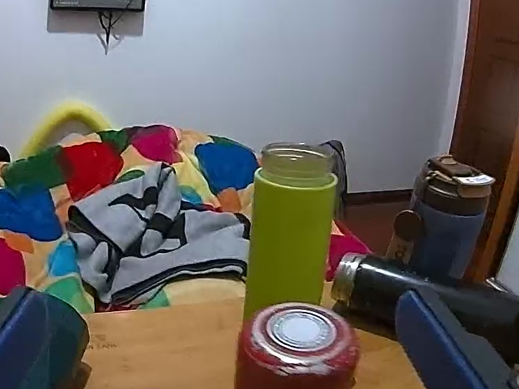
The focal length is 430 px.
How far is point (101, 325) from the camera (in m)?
0.381
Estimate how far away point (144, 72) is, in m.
1.907
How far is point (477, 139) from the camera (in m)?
2.346
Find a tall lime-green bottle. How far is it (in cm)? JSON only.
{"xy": [294, 181], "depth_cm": 29.8}
